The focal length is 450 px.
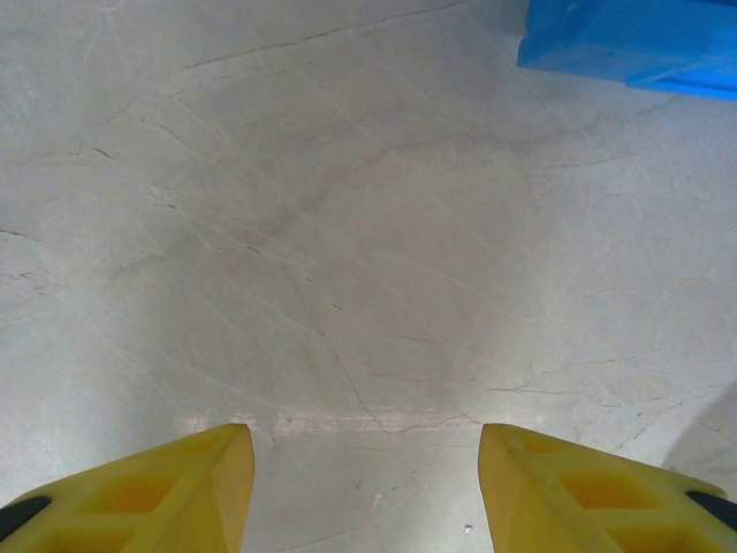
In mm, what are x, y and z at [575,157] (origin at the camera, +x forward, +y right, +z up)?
(183, 87, 49)

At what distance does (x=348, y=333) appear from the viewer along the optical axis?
7.18 inches

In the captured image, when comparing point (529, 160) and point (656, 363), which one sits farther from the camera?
point (656, 363)

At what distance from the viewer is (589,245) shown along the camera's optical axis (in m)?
0.192

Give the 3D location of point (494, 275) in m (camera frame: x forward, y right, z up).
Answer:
(0.188, 0.055, 0.001)

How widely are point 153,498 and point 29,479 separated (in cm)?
14.6

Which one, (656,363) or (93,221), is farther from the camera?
(656,363)

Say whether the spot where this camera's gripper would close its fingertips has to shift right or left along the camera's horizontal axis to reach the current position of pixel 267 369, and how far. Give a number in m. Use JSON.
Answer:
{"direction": "left", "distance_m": 0.038}

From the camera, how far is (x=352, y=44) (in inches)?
6.26

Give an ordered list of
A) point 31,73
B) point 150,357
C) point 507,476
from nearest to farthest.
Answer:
point 507,476 < point 31,73 < point 150,357

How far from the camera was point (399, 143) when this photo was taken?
169 millimetres

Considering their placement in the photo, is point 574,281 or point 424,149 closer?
point 424,149

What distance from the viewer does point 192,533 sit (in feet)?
0.206

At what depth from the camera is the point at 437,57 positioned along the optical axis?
16.5 centimetres

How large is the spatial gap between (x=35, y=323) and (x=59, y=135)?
2.64 inches

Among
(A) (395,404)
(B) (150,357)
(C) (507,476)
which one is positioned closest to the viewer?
(C) (507,476)

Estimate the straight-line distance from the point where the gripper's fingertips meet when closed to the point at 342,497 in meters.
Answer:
0.123

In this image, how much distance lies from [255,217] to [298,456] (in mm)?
102

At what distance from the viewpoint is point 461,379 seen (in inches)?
7.71

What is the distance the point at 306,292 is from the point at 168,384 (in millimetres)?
64

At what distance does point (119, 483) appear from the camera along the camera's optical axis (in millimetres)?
69

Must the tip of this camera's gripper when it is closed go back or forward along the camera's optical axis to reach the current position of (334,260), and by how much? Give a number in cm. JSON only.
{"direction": "forward", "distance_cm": 8.2}

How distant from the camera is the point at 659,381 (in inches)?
8.46

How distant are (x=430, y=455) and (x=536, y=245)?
0.337 feet

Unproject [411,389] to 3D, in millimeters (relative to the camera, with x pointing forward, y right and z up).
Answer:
(193, 21, -48)

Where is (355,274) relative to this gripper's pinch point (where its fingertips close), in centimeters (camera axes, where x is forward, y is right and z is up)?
(8.5, -0.3, 3.6)

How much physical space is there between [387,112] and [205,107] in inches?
2.53
